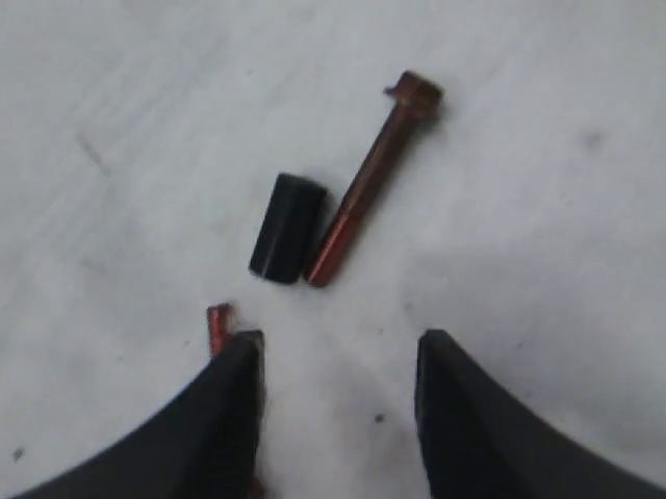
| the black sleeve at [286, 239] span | 36 mm. |
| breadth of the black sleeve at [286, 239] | 19 mm. |
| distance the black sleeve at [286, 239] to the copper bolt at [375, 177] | 35 mm. |
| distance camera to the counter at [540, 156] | 159 mm. |
